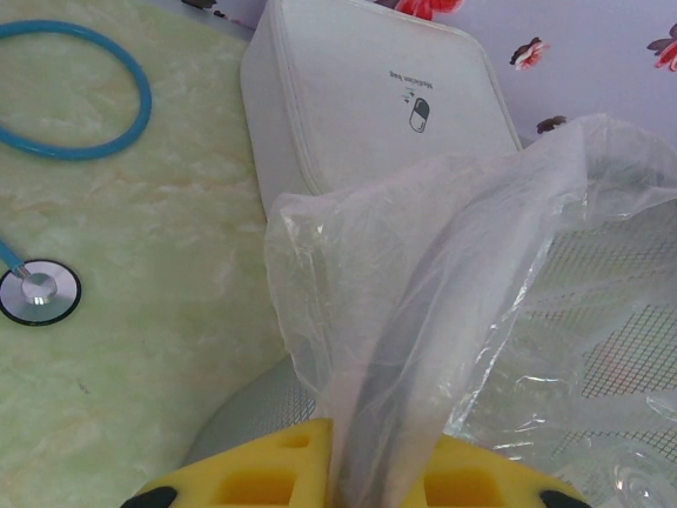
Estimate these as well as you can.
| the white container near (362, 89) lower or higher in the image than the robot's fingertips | higher |
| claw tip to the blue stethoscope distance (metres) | 0.281 |
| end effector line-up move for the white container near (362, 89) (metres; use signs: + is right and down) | (0.002, -0.015) |
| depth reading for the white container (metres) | 0.387 |
